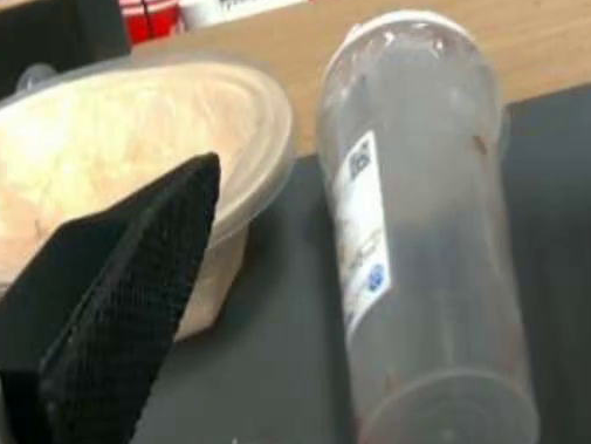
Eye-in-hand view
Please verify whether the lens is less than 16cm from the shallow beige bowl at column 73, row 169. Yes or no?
No
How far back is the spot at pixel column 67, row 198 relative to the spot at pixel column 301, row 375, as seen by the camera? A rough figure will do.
About 10cm
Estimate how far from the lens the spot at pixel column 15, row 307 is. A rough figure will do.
About 8cm
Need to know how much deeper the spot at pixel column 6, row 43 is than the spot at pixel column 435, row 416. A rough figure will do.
About 32cm
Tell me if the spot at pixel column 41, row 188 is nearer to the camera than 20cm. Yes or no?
No
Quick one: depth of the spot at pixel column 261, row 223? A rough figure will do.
About 33cm
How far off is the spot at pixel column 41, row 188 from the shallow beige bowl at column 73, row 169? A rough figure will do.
About 2cm
